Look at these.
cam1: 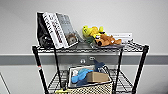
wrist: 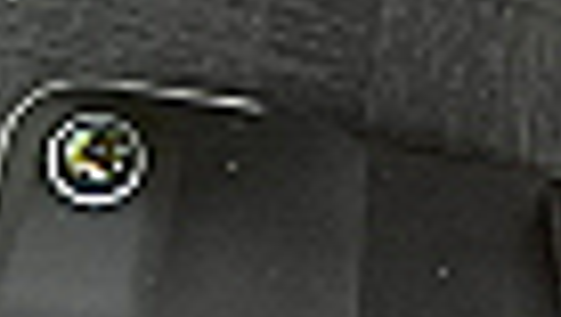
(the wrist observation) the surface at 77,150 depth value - 422 millimetres
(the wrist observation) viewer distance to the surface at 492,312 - 515 millimetres
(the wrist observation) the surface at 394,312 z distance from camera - 492 millimetres
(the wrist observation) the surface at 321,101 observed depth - 781 millimetres
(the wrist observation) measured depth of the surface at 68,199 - 418 millimetres
